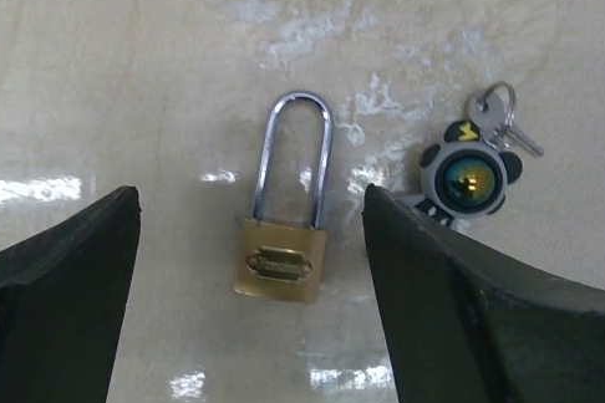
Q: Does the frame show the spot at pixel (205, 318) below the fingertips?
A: Yes.
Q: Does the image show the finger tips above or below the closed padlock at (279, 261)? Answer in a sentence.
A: The finger tips appear above the closed padlock at (279, 261) in the image.
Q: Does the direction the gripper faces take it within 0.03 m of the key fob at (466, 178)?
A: No
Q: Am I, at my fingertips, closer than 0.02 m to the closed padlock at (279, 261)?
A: No
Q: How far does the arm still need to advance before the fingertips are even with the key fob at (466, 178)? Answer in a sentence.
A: The gripper's remaining advance to be level with the key fob at (466, 178) is 11 mm.
